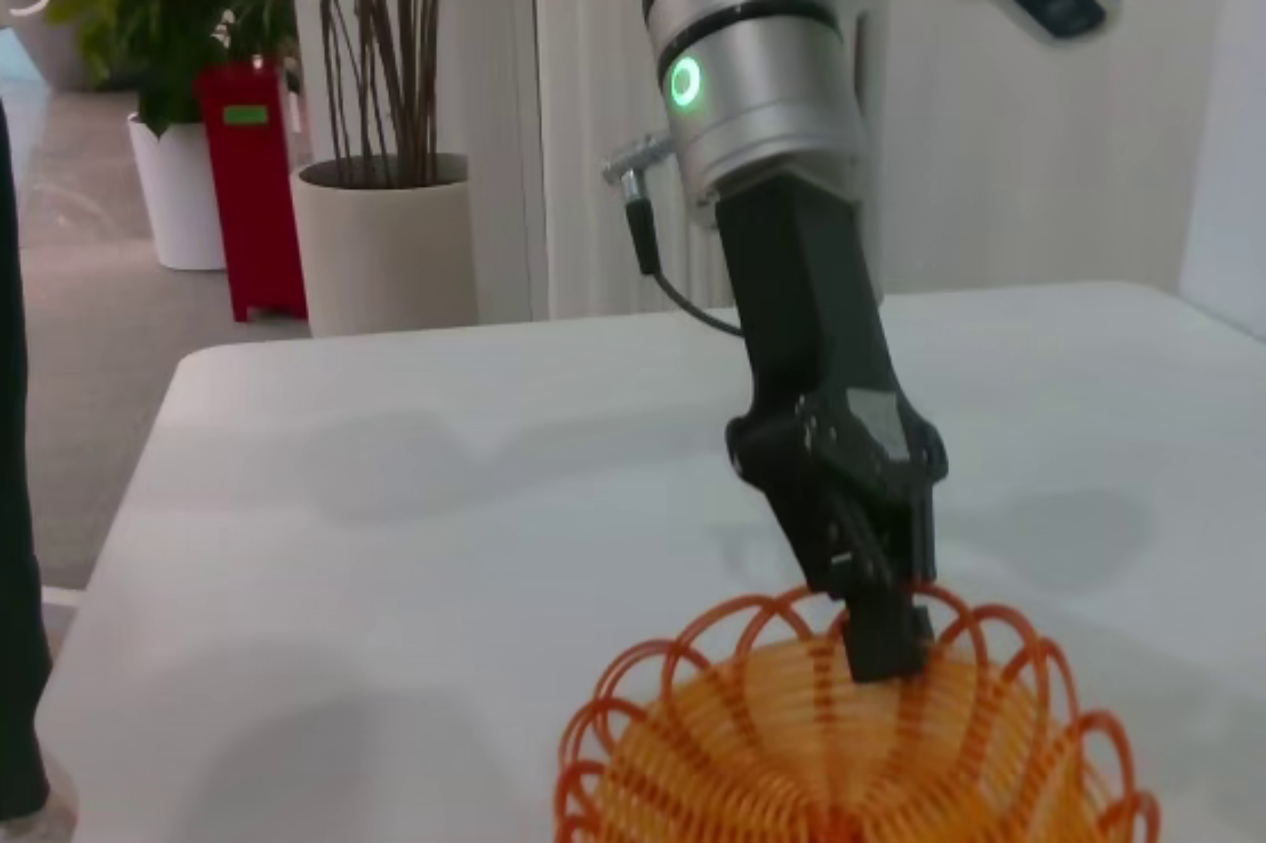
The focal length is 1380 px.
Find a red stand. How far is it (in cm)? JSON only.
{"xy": [243, 108], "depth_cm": 300.8}
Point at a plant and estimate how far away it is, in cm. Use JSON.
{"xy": [380, 51], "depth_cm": 231.3}
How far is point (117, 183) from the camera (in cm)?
446.3
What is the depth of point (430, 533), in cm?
55.7
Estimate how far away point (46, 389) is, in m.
2.780
